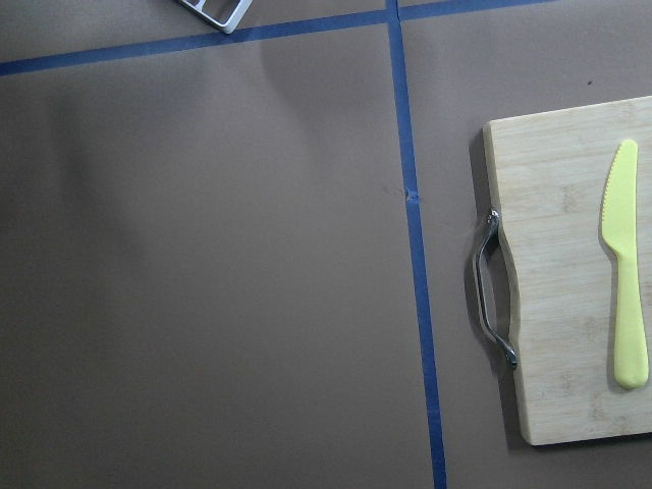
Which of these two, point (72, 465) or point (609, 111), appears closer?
point (609, 111)

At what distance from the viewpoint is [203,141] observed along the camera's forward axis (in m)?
0.350

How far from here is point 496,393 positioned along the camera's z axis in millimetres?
347

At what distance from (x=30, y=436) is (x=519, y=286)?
14.95 inches

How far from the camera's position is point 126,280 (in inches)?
13.95

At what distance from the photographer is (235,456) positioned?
35.5cm

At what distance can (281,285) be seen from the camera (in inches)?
13.81

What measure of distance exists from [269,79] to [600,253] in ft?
0.863

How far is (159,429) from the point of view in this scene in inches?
14.02

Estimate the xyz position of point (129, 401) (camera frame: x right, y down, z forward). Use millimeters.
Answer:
(-148, 116, 356)

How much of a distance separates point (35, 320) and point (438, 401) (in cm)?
30.8

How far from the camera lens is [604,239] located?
1.060ft

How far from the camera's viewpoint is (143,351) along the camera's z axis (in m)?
0.355

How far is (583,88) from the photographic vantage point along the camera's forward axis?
0.337m

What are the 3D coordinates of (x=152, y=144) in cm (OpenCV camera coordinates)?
(-12.9, -7.6, 35.1)

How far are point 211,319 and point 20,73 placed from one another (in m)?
0.234

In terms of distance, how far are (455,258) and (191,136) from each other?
214 mm

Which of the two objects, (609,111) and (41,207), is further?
(41,207)

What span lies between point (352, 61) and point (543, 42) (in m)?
0.136

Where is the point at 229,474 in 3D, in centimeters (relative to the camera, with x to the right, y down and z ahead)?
(-7.3, 17.1, 35.6)
